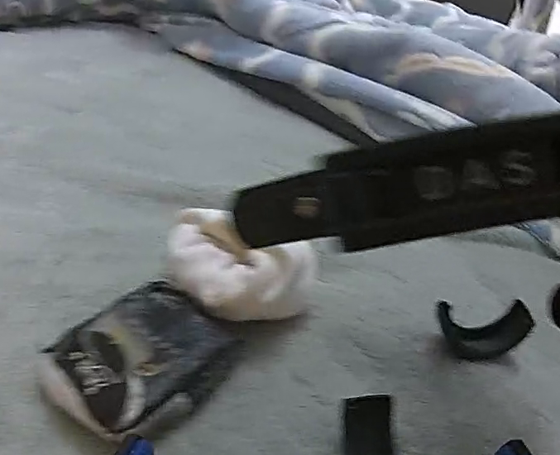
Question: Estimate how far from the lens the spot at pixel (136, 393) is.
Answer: Roughly 17.3 cm.

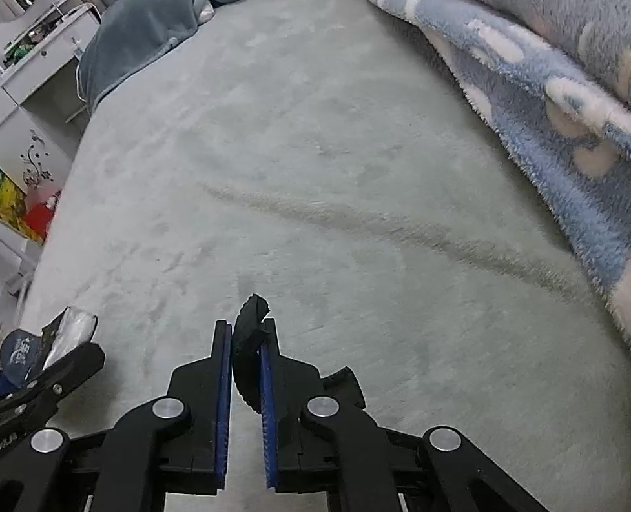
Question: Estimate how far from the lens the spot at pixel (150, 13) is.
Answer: Roughly 75.8 cm.

